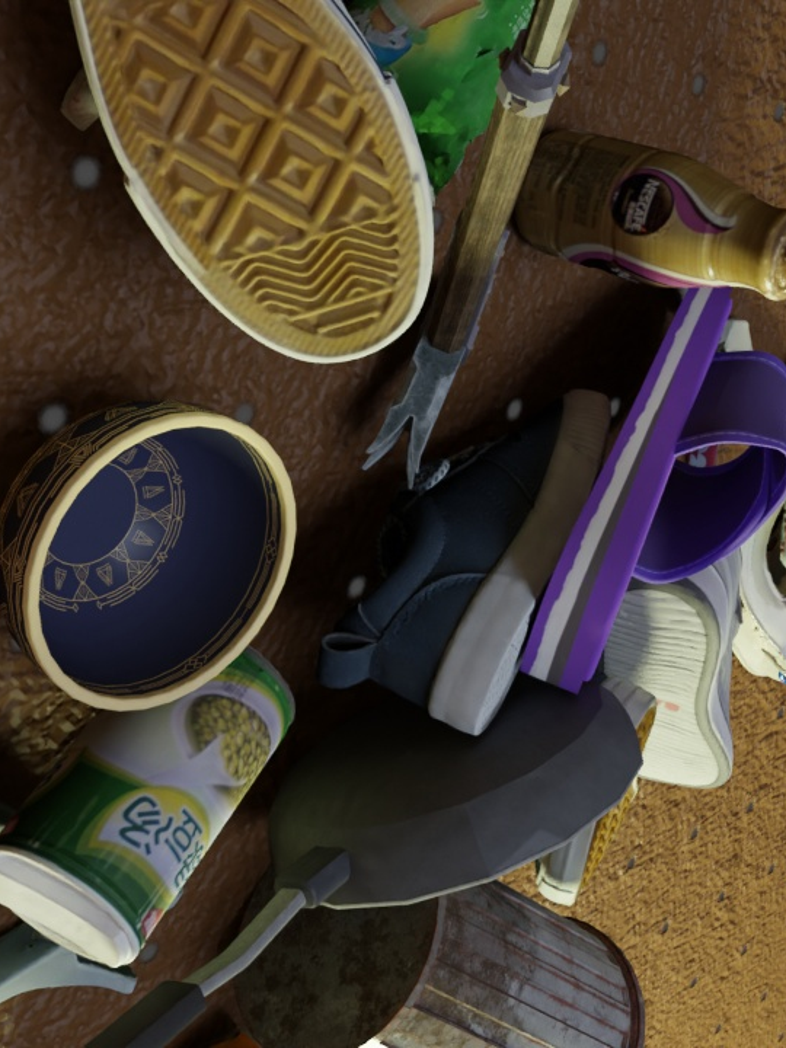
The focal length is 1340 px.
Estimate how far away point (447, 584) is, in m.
0.586
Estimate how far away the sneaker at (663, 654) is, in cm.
82.3
